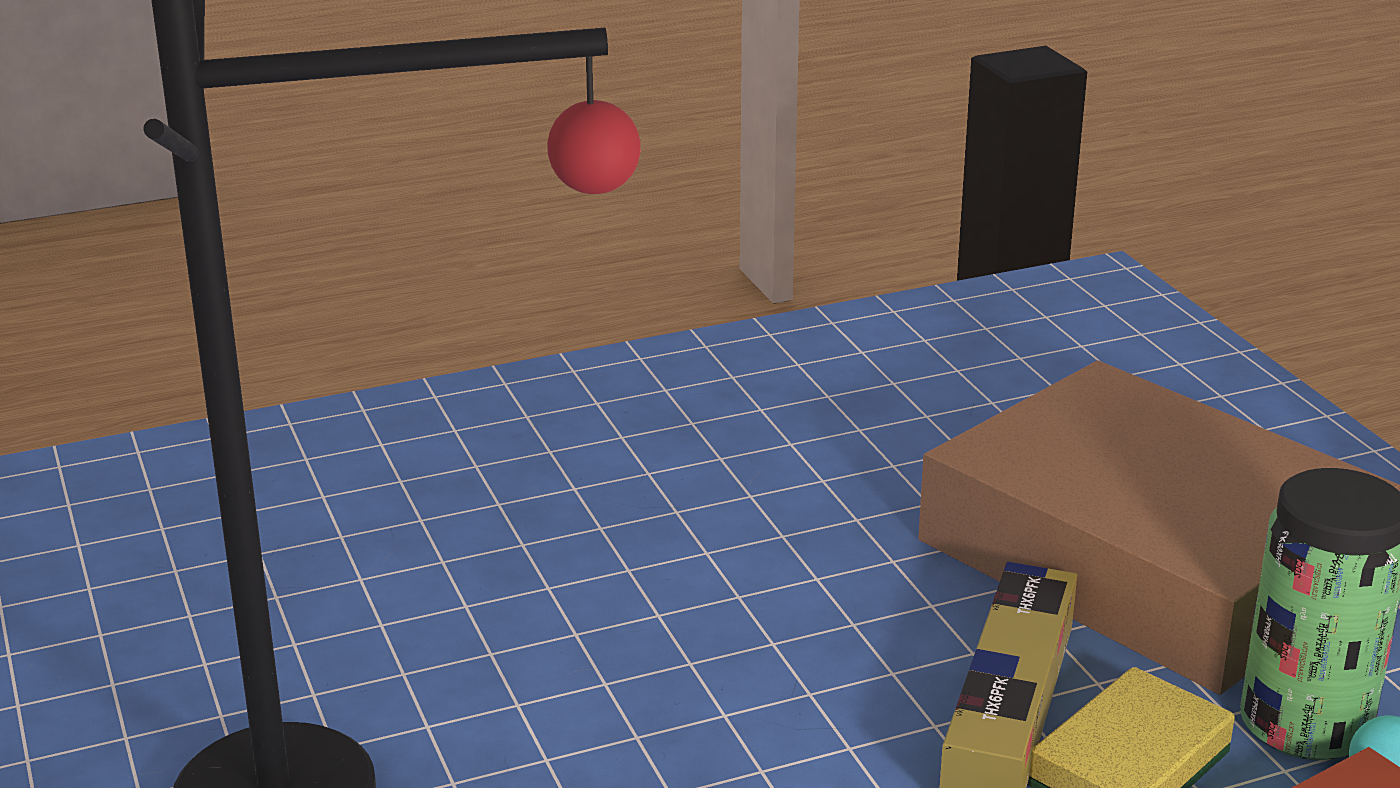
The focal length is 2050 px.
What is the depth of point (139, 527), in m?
1.328
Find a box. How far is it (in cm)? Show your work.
Position in the image: (1010, 680)
Edge pixels: (969, 669), (1052, 693)
Span in the image = sqrt((1052 - 969)^2 + (693 - 669)^2) = 86 px
Actual span ≈ 4.6 cm
Depth = focal length * actual span / span in the image = 2050 * 4.6 / 86 = 109.7 cm
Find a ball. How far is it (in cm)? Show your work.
Position in the image: (594, 147)
Edge pixels: (560, 114), (626, 180)
Span in the image = sqrt((626 - 560)^2 + (180 - 114)^2) = 93 px
Actual span ≈ 4.2 cm
Depth = focal length * actual span / span in the image = 2050 * 4.2 / 93 = 92.6 cm
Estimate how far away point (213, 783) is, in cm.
108.3
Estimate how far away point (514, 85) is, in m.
4.331
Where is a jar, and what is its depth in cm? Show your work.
Position in the image: (1323, 612)
Edge pixels: (1303, 758), (1348, 469)
Span in the image = sqrt((1348 - 1303)^2 + (758 - 469)^2) = 292 px
Actual span ≈ 16.0 cm
Depth = focal length * actual span / span in the image = 2050 * 16.0 / 292 = 112.3 cm
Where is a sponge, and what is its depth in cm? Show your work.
Position in the image: (1134, 739)
Edge pixels: (1058, 727), (1232, 727)
Span in the image = 1232 - 1058 = 174 px
Actual span ≈ 9.5 cm
Depth = focal length * actual span / span in the image = 2050 * 9.5 / 174 = 111.9 cm
